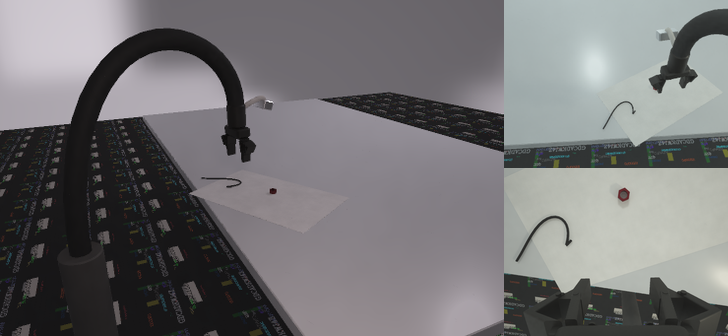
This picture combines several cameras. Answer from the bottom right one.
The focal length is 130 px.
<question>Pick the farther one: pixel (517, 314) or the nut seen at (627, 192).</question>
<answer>pixel (517, 314)</answer>
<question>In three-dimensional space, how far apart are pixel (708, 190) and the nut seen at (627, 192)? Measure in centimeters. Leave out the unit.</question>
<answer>14.5</answer>
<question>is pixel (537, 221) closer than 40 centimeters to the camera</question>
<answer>yes</answer>
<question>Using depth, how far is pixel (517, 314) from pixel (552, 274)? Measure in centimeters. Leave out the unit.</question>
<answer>125.4</answer>
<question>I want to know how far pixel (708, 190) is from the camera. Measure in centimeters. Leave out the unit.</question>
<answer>22.5</answer>
